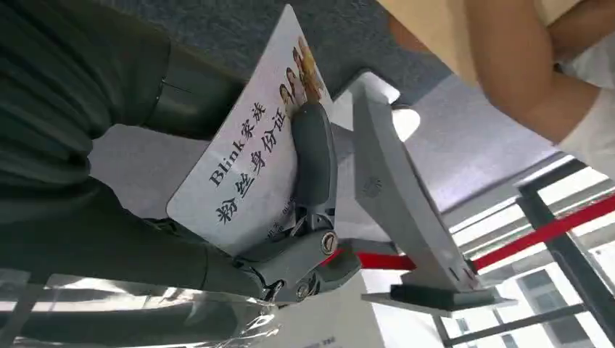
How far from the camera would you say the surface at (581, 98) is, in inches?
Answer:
Approximately 17.5 in.
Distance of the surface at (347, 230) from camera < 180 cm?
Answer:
No.
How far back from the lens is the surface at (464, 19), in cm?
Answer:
40.0 cm from the camera.
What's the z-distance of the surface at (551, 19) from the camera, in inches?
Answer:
16.7 in or so.
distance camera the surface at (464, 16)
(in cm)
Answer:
Around 39.8 cm.
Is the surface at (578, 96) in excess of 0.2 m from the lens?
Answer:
Yes.
